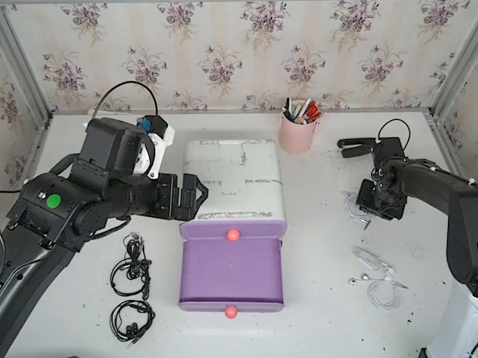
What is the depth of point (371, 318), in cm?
85.5
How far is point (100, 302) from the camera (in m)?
0.871
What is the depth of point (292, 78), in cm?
119.4
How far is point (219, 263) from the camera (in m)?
0.850
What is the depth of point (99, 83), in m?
1.193
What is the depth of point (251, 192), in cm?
78.0
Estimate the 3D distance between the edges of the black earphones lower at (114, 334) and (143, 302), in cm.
8.0
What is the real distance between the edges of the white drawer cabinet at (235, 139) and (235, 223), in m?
0.181
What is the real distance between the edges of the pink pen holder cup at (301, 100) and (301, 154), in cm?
14.5
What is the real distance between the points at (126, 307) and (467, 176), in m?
0.958
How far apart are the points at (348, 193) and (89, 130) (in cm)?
73.7
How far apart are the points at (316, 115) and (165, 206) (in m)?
0.596
